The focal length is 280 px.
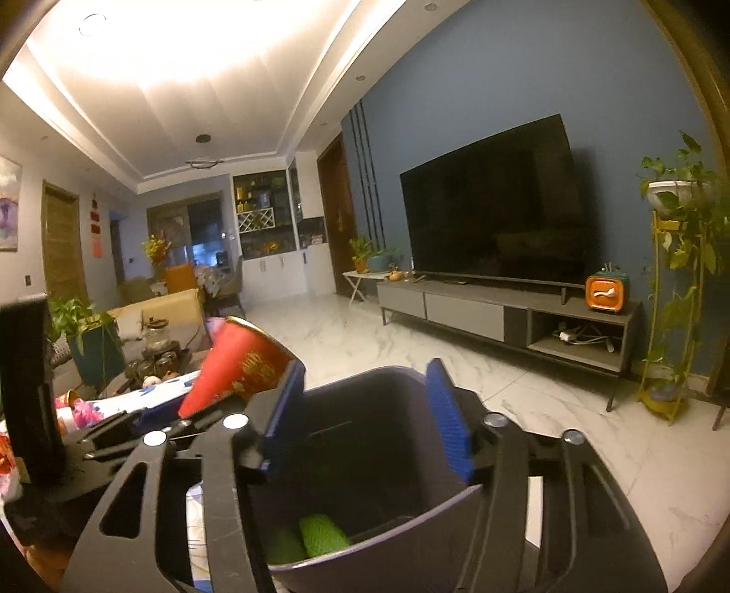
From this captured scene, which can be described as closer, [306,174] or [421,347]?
[421,347]

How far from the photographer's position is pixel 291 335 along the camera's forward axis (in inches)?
104.43

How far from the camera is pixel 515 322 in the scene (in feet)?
3.978

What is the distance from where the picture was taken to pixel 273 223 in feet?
15.914

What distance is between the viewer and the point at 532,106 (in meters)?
1.103

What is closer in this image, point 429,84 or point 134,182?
point 429,84

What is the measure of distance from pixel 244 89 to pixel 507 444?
136.77 inches

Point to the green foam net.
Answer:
(322, 536)

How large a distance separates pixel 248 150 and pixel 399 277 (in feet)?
11.901

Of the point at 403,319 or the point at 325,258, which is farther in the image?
the point at 325,258

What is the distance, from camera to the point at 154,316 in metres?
1.789

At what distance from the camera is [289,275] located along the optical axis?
505.0 centimetres

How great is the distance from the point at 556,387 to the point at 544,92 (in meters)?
1.533

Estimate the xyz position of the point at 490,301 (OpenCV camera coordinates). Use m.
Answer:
(0.643, 0.022, 1.358)

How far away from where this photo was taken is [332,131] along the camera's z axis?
11.844 feet

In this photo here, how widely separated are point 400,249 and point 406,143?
1037 mm

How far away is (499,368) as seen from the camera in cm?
137.5

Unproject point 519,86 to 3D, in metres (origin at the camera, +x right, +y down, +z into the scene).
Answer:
(0.892, -1.221, 1.112)
